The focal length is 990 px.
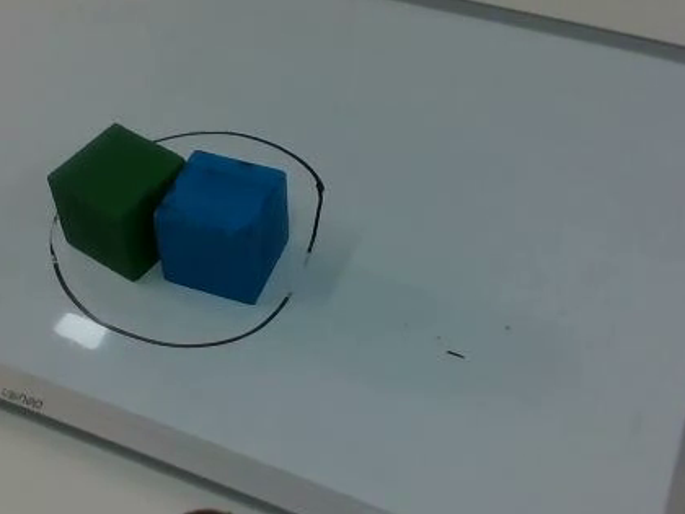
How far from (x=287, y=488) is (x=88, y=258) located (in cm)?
17.1

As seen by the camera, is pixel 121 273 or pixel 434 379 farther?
pixel 121 273

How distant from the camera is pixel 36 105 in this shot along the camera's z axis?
1.961 ft

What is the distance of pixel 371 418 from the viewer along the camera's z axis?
1.460 ft

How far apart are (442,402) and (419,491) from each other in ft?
0.160

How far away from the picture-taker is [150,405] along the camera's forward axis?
1.468ft

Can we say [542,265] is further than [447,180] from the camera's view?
No

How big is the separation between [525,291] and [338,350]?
0.330 feet

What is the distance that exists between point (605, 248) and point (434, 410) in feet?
0.456

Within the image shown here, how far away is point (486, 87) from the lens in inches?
24.17

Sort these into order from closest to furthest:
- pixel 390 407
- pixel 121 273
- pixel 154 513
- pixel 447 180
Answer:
pixel 154 513 < pixel 390 407 < pixel 121 273 < pixel 447 180

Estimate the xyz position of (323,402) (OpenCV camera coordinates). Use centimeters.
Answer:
(-0.8, 6.6, 45.1)

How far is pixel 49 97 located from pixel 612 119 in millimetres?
334

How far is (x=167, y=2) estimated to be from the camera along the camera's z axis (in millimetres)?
673

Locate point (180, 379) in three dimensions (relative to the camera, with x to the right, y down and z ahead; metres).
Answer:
(-0.076, 0.057, 0.458)

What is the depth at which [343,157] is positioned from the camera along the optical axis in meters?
0.568

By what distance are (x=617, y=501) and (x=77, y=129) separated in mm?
362

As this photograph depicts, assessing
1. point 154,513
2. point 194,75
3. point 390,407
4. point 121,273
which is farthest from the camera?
point 194,75

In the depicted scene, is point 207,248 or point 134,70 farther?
point 134,70

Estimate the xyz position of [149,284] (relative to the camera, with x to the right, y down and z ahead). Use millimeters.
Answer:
(-98, 14, 498)

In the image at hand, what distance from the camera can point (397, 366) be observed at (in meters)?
0.466

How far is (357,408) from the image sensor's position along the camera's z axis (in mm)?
448

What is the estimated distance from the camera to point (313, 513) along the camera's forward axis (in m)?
0.412
